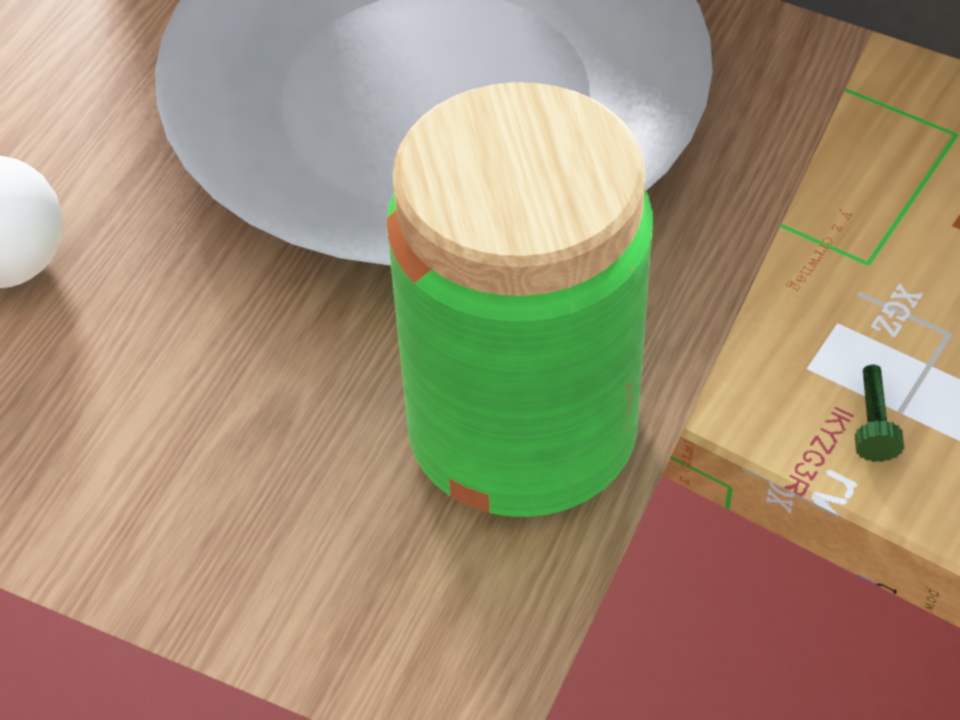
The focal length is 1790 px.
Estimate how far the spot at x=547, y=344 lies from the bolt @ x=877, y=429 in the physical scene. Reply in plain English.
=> A string stretched from the bolt @ x=877, y=429 to the spot at x=547, y=344 would measure 0.125 m.
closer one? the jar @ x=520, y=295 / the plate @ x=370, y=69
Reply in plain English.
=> Between the jar @ x=520, y=295 and the plate @ x=370, y=69, the one that comes first in depth is the jar.
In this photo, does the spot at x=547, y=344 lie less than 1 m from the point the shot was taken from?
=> yes
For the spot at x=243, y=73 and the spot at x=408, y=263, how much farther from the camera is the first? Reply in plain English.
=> The distance from the camera to the spot at x=243, y=73 minus the distance to the spot at x=408, y=263 comes out to 0.174 m.
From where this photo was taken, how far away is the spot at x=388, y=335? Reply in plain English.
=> In this image, the depth of the spot at x=388, y=335 is roughly 0.574 m.
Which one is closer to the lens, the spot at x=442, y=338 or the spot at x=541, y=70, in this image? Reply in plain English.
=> The spot at x=442, y=338 and the spot at x=541, y=70 differ in depth, and the closer of them is the spot at x=442, y=338.
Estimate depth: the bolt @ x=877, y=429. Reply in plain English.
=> Seen from the camera, the bolt @ x=877, y=429 lies at a depth of 0.530 m.
